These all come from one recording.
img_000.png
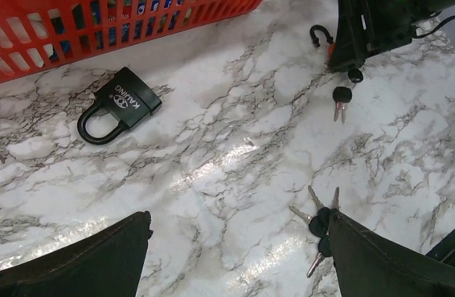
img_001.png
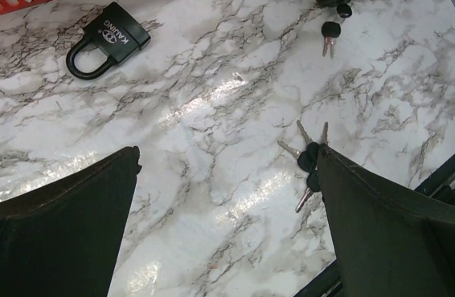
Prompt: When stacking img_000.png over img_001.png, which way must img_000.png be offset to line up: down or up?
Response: up

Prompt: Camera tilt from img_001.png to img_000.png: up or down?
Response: up

